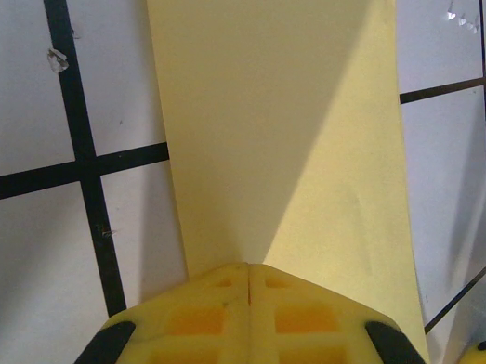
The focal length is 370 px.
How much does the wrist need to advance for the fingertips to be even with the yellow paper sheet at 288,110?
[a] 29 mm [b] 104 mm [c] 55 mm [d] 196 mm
a
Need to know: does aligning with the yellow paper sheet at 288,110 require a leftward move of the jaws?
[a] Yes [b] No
b
